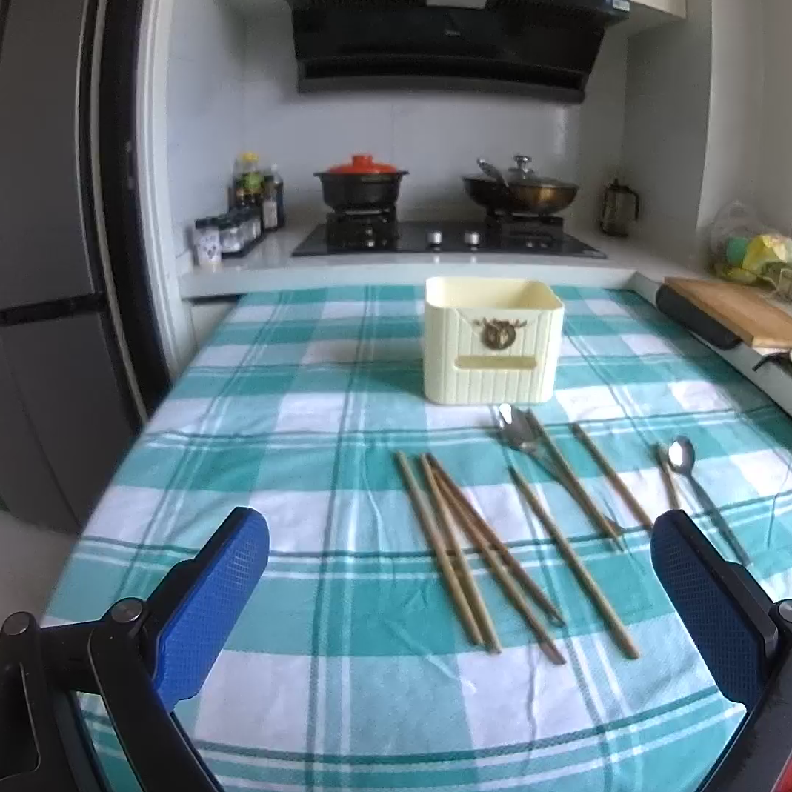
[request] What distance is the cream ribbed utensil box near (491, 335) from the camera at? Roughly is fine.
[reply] 52 cm
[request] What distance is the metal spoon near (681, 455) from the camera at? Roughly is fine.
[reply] 46 cm
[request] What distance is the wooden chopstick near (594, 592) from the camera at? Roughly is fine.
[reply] 32 cm
